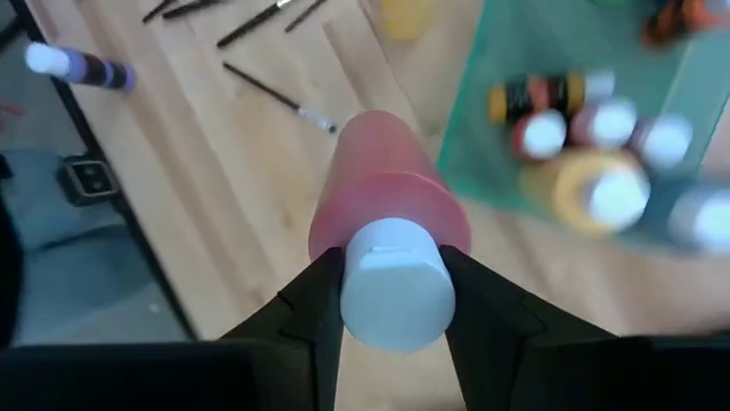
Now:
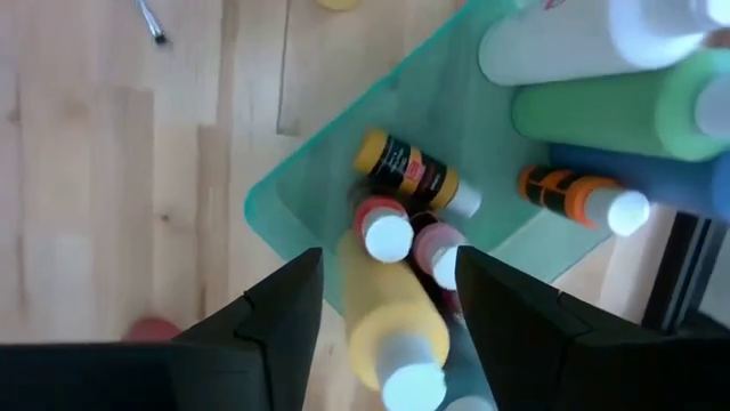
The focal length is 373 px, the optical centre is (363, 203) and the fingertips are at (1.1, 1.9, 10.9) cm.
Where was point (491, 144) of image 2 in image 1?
[592, 33]
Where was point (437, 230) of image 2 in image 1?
[582, 113]
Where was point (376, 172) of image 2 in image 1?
[510, 114]
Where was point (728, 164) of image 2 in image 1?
out of view
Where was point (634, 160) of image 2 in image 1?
out of view
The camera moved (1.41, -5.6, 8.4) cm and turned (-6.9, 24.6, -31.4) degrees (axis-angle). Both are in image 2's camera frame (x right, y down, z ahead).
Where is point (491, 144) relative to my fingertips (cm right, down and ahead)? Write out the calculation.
In image 1: (592, 33)
Lens distortion: small
With the camera's turn undone = (592, 33) rotated by (6.9, -24.6, 31.4) degrees = (475, 102)
Shift in y = 102 − 144 = -42 px
Pixels from centre = 102 − 203 = -101 px
Depth = (focal length × move down − pixels from centre × move ahead) ÷ shift = (373 × (-5.6) − (-101) × 8.4) ÷ (-42) = (-2088.8 − (-848.4)) ÷ (-42) = -1240.4 ÷ (-42) = 29.5 cm
Right of the camera = (x − centre x) × depth ÷ focal length = (491 − 363) × 29.5 ÷ 373 = 10.1 cm
Down from the camera = (y − centre y) × depth ÷ focal length = (144 − 203) × 29.5 ÷ 373 = -4.7 cm
Offset = (right, down, depth) − fingertips = (10.1, -4.7, 29.5) − (1.1, 1.9, 10.9) = (9.0, -6.6, 18.6) cm
Between the fingers? no
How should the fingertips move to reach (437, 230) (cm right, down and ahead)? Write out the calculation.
In image 1: (582, 113)
Lens distortion: small
With the camera's turn undone = (582, 113) rotated by (6.9, -24.6, 31.4) degrees = (433, 155)
Shift in y = 155 − 230 = -75 px
Pixels from centre = 155 − 203 = -48 px
Depth = (focal length × move down − pixels from centre × move ahead) ÷ shift = (373 × (-5.6) − (-48) × 8.4) ÷ (-75) = (-2088.8 − (-403.2)) ÷ (-75) = -1685.6 ÷ (-75) = 22.5 cm
Right of the camera = (x − centre x) × depth ÷ focal length = (437 − 363) × 22.5 ÷ 373 = 4.5 cm
Down from the camera = (y − centre y) × depth ÷ focal length = (230 − 203) × 22.5 ÷ 373 = 1.6 cm
Offset = (right, down, depth) − fingertips = (4.5, 1.6, 22.5) − (1.1, 1.9, 10.9) = (3.4, -0.3, 11.6) cm
Between the fingers? no
